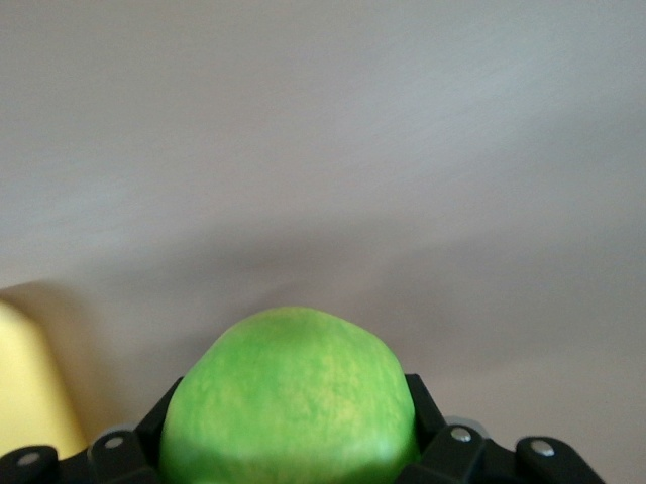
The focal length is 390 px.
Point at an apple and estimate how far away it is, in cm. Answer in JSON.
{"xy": [297, 397], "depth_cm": 10.1}
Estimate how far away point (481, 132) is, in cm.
20.1
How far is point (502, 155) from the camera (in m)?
0.203
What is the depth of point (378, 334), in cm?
22.3
